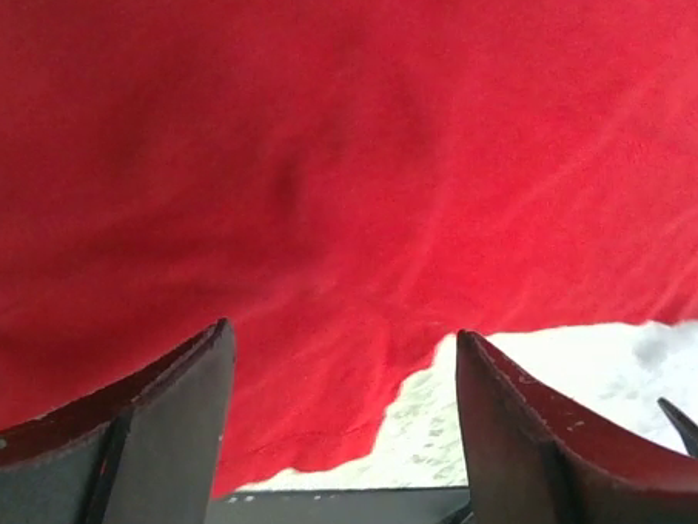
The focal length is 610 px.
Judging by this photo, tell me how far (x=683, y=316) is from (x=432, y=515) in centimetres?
25.7

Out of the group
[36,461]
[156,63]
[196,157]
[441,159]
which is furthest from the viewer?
[441,159]

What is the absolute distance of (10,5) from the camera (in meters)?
0.127

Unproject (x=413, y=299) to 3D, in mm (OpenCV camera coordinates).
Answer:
(29, 17, 265)

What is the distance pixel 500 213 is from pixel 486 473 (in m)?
0.168

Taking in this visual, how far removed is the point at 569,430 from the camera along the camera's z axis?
0.083m

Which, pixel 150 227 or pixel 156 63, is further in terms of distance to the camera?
pixel 150 227

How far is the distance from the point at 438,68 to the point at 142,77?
0.091 m

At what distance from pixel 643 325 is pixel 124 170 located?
404mm

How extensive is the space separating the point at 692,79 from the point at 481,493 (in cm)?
24.1

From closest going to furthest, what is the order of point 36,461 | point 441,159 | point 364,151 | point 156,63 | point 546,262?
point 36,461 → point 156,63 → point 364,151 → point 441,159 → point 546,262

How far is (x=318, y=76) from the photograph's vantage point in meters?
0.172

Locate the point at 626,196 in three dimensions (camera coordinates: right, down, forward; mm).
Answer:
(144, -34, 307)

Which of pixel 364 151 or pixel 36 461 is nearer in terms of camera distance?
pixel 36 461

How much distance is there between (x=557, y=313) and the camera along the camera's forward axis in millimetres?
354

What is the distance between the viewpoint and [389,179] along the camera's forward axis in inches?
8.37

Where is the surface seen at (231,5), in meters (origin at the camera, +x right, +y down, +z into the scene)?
(-0.029, -0.063, 0.149)

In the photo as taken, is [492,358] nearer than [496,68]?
Yes

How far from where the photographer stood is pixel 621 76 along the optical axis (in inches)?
9.51

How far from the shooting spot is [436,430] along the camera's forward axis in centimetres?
38.0

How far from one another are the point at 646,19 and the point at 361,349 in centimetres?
17.6

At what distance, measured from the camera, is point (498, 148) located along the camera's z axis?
0.761ft

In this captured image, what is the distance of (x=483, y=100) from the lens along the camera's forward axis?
0.211m
